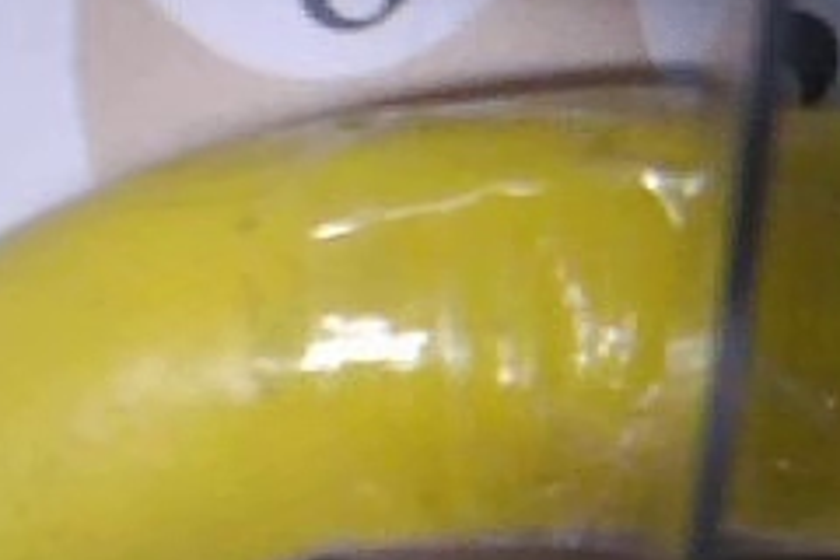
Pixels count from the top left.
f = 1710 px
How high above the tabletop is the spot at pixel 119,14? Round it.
0 in
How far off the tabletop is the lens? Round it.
6 in
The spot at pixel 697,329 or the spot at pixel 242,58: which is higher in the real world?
The spot at pixel 697,329
